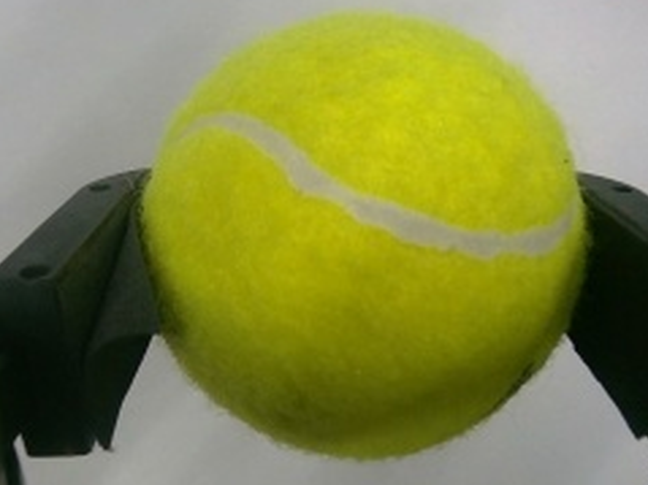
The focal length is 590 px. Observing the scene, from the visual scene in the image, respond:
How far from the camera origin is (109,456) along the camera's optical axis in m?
0.190

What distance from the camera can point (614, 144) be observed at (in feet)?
0.617

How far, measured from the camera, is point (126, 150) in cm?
17.5

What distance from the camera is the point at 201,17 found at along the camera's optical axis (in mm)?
171

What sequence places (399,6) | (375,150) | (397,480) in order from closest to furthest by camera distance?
(375,150), (399,6), (397,480)

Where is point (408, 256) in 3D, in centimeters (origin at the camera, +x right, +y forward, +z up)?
(0.9, 6.2, -0.1)

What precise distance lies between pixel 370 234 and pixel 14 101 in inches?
5.85

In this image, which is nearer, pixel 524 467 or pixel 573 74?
pixel 573 74

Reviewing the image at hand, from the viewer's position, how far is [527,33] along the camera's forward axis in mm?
180

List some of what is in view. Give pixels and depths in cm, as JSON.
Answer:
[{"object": "tennis ball", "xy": [364, 228], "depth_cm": 6.2}]

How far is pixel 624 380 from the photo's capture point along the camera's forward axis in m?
0.084

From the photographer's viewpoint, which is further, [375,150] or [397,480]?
[397,480]

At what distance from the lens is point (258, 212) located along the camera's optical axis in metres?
0.066

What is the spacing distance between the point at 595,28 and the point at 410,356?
0.521 feet

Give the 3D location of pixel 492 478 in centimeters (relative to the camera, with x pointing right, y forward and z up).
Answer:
(5.9, 20.3, -8.2)

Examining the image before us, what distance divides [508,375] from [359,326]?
0.88 inches

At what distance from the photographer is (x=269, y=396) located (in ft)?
0.230

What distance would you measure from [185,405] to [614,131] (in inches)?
6.42
